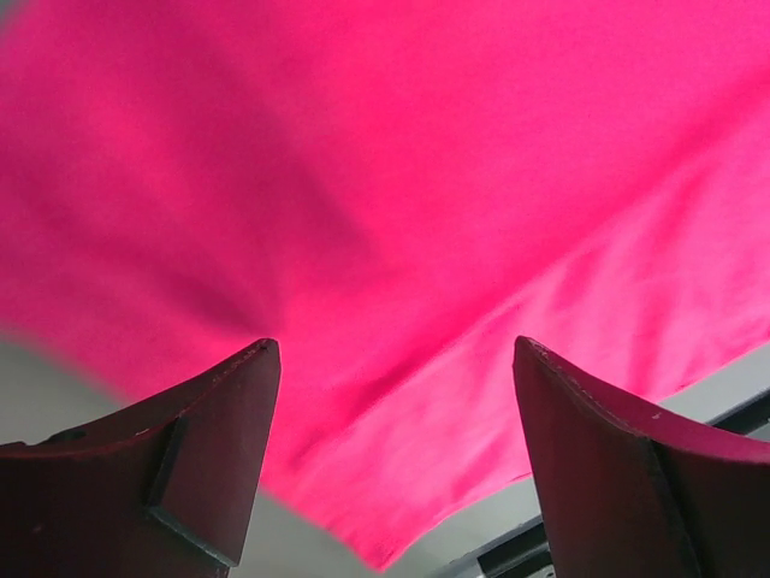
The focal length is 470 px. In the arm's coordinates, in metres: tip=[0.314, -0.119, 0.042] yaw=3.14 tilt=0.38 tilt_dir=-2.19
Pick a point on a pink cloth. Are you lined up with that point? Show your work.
Pink cloth: at (385, 181)
Where the gripper would land: (377, 303)
Error right in the picture ≈ 0.003 m
Error up in the picture ≈ 0.047 m
Picture right, in the arm's axes = (cos(yaw), sin(yaw)) = (cos(3.14), sin(3.14)) = (-1.000, 0.002)
Picture up, in the arm's axes = (-sin(yaw), cos(yaw)) = (-0.002, -1.000)
Move = error right × picture right + error up × picture up = 0.003 × (-1.000, 0.002) + 0.047 × (-0.002, -1.000) = (-0.003, -0.047) m
New position = tip + move = (0.314, -0.119) + (-0.003, -0.047) = (0.311, -0.166) m
Length of the move = √((-0.003)² + (-0.047)²) = 0.047 m
Lined up (within 0.02 m)? 0.047 ≥ 0.02, so no
